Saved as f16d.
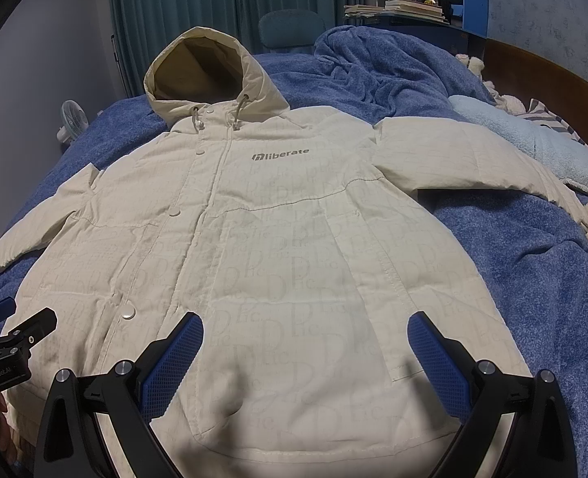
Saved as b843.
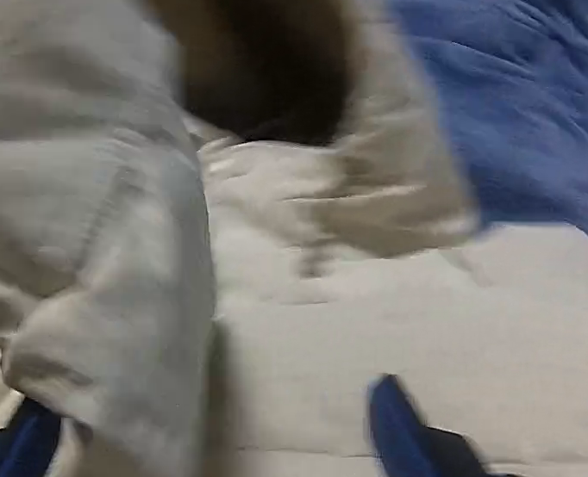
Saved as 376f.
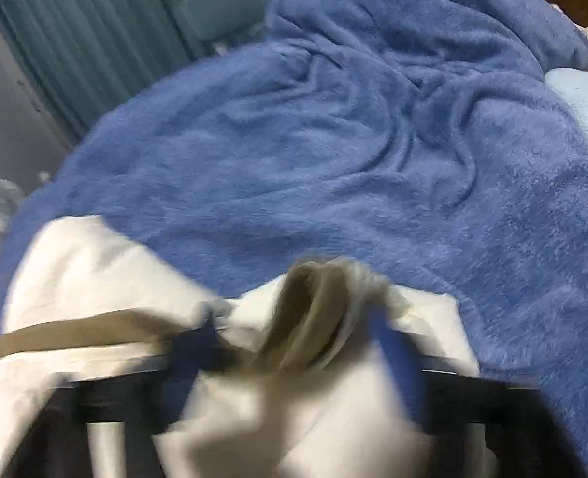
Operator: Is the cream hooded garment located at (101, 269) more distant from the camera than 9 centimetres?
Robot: Yes.
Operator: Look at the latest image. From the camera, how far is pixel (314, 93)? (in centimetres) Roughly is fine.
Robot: 40 centimetres.
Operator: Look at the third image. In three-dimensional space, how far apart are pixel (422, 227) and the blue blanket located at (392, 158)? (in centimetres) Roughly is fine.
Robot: 10 centimetres.
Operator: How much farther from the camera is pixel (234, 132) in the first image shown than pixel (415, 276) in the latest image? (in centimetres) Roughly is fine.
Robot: 22 centimetres.
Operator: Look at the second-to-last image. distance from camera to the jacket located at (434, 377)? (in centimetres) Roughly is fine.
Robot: 26 centimetres.
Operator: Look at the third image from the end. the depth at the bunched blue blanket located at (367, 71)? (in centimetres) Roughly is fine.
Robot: 60 centimetres.
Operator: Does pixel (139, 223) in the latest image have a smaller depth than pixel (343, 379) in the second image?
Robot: No.
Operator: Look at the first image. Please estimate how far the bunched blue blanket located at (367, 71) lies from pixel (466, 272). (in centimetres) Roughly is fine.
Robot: 68 centimetres.
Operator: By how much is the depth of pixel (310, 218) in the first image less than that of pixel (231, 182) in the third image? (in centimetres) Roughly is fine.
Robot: 11 centimetres.
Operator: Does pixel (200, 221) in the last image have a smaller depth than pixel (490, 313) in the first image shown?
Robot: No.
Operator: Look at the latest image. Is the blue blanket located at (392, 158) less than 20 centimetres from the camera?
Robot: No.
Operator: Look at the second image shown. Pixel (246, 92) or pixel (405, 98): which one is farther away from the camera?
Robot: Pixel (246, 92).
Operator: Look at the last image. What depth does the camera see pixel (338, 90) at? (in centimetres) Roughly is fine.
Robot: 38 centimetres.
